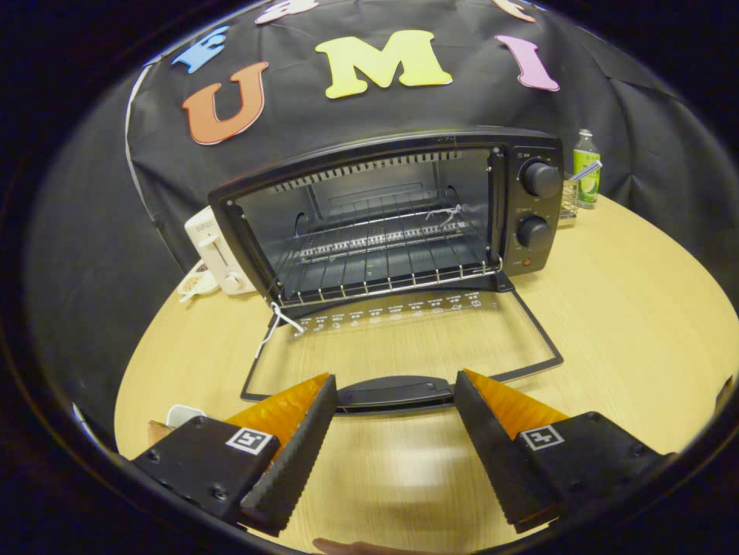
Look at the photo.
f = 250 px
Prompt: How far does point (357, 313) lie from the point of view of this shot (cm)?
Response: 28.2 centimeters

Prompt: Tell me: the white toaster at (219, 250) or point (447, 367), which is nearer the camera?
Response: point (447, 367)

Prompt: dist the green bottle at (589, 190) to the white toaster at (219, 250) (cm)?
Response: 65.4 centimeters

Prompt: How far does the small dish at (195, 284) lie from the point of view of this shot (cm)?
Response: 41.5 centimeters

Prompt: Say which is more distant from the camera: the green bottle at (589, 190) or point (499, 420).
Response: the green bottle at (589, 190)

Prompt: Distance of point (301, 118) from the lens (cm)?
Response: 53.3 centimeters

